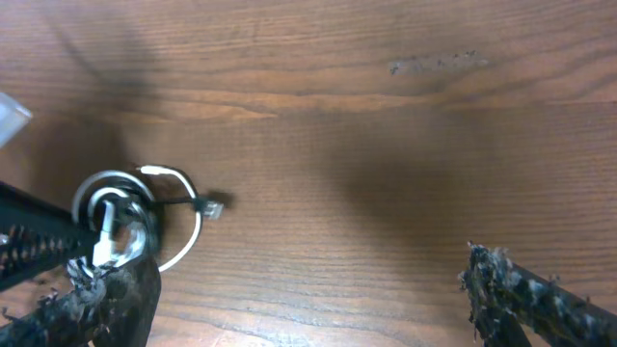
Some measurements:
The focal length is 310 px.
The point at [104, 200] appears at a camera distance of 24.6 centimeters.
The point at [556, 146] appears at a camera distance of 23.0 centimeters.
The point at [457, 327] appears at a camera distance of 20.7 centimeters.
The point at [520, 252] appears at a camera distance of 21.4 centimeters.
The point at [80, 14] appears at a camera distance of 35.9 centimeters.
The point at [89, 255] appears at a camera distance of 24.1 centimeters.
